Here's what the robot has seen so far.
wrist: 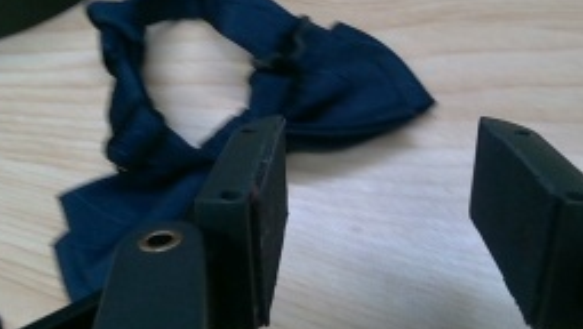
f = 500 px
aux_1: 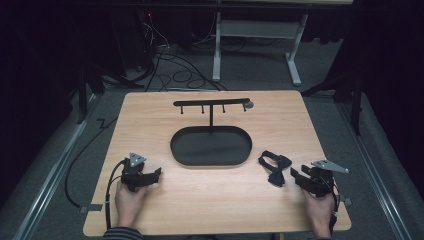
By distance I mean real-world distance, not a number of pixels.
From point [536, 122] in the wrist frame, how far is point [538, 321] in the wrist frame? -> Roughly 0.086 metres.
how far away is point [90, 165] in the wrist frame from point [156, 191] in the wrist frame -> Around 0.041 metres, point to point.
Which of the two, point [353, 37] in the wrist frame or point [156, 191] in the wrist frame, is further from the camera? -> The more distant is point [353, 37] in the wrist frame.
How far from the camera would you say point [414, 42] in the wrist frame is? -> Approximately 0.169 metres.
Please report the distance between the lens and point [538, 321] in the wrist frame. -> Roughly 0.077 metres.
